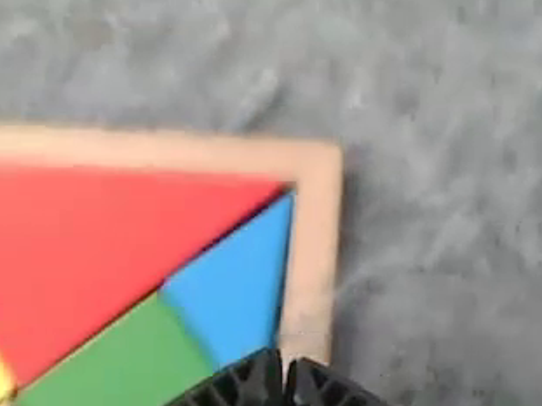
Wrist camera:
1. Guess how far pixel (196, 365) is from the lens.
15.8 centimeters
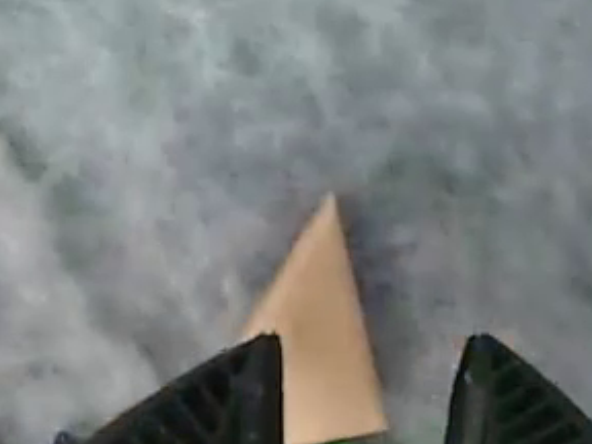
2. Guess how far pixel (93, 288) is from the lens.
13.8 centimeters
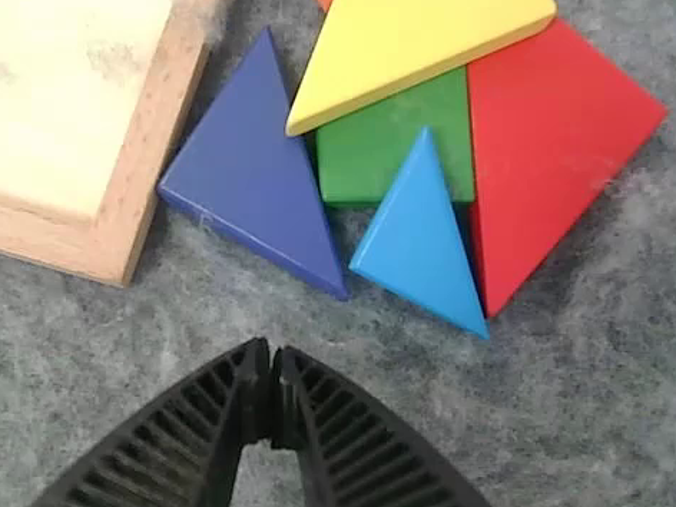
3. Guess how far pixel (557, 20) is from the lens.
15.9 centimeters
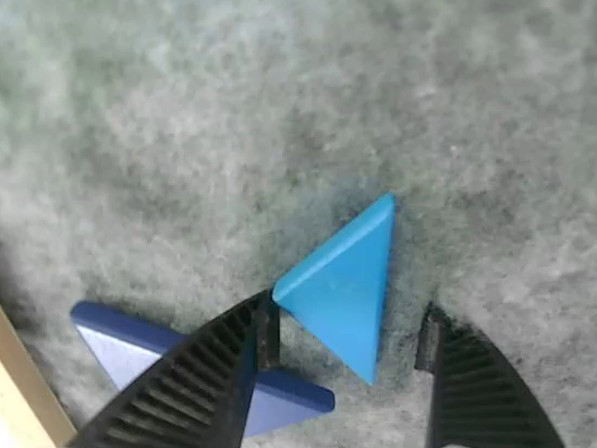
4. Guess how far pixel (68, 353) is from the lens.
12.6 centimeters
